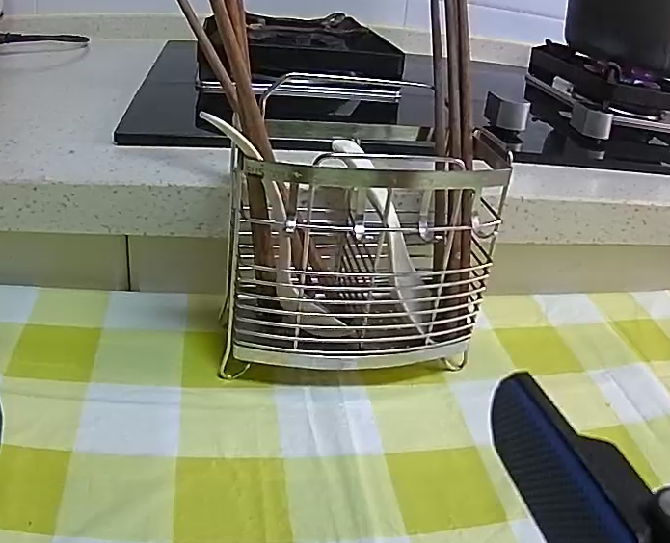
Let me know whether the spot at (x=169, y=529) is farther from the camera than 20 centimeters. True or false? true
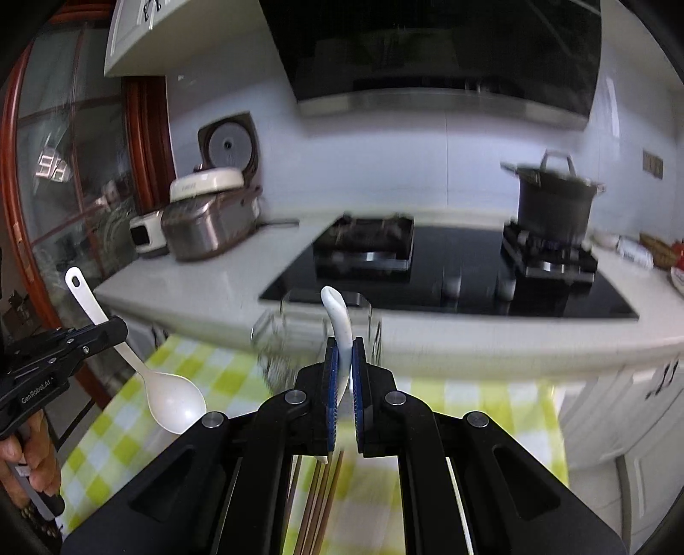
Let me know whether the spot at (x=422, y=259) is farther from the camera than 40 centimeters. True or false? true
